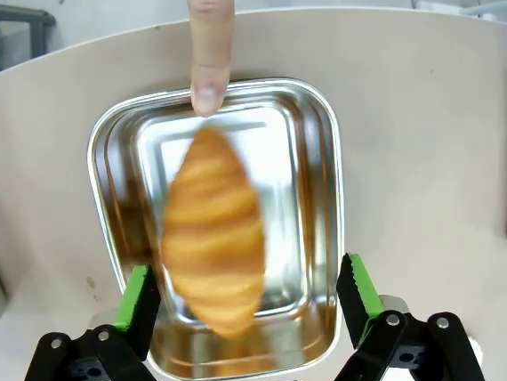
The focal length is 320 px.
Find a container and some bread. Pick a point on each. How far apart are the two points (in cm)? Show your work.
Container: pixel (278, 122), depth ≈ 19.8 cm
Bread: pixel (213, 231), depth ≈ 17.7 cm
Gap in the image plane ≈ 7.6 cm
Depth gap = 19.8 - 17.7 = 2.1 cm
Straight-line distance = √(gap in the image plane² + depth gap²) = √(7.6² + 2.1²) = 7.9 cm
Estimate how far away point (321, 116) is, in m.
0.156
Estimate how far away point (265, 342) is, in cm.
21.5
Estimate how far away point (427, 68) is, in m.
0.192
